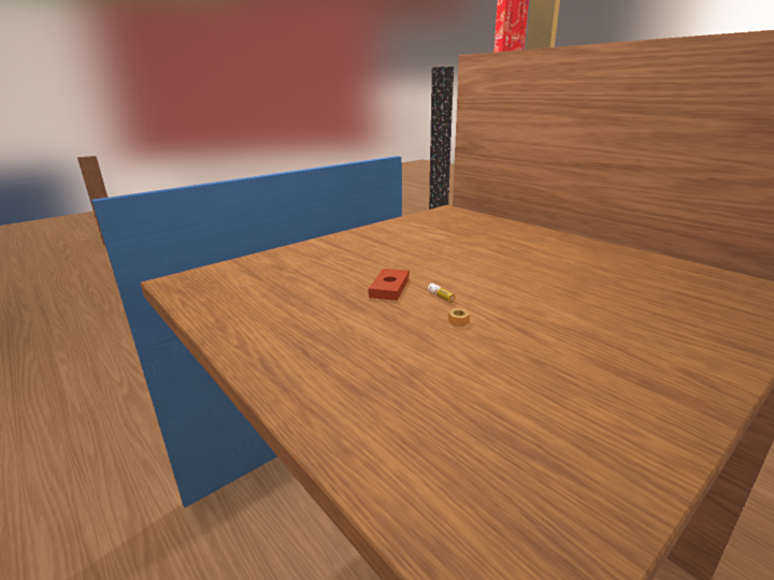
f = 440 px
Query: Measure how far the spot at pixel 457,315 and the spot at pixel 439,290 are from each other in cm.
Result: 7.2
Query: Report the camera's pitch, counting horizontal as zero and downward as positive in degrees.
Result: 25
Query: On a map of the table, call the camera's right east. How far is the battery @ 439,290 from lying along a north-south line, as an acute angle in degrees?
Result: 33
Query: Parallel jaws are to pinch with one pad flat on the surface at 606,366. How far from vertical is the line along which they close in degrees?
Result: 0
